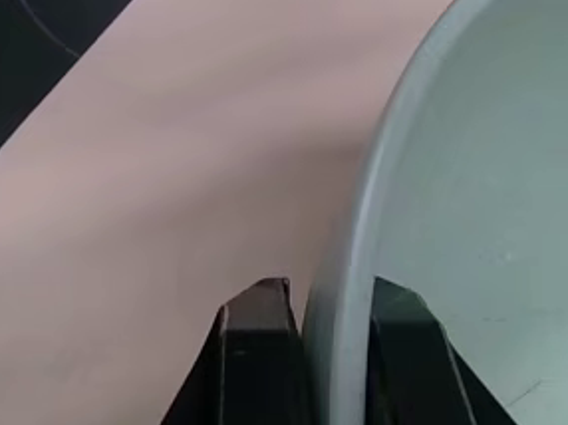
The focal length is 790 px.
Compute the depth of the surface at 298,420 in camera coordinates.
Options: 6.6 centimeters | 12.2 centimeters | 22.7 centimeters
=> 6.6 centimeters
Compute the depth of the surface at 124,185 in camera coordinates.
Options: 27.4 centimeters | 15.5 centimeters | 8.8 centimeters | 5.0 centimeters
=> 27.4 centimeters
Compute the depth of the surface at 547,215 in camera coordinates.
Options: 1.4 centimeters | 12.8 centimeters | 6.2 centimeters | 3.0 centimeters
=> 12.8 centimeters
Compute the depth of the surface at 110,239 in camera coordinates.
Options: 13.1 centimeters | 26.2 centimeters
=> 26.2 centimeters
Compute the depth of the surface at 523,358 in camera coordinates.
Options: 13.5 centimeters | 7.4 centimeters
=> 13.5 centimeters
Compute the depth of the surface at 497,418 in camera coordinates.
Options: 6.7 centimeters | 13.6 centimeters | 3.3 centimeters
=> 6.7 centimeters
